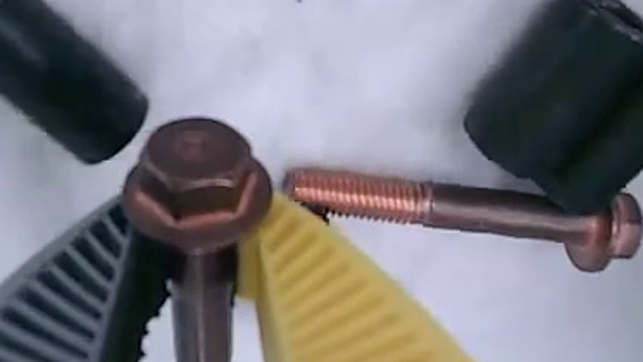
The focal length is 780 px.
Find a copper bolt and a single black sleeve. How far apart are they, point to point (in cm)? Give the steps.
Copper bolt: at (197, 176), depth ≈ 10.7 cm
Single black sleeve: at (43, 62), depth ≈ 12.5 cm
Gap across the image ≈ 3.0 cm
Depth gap = 12.5 − 10.7 = 1.8 cm
Straight-line distance = √(gap across the image² + depth gap²) = √(3.0² + 1.8²) = 3.5 cm
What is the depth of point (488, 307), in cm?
18.8
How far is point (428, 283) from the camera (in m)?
0.182
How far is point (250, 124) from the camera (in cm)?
15.3
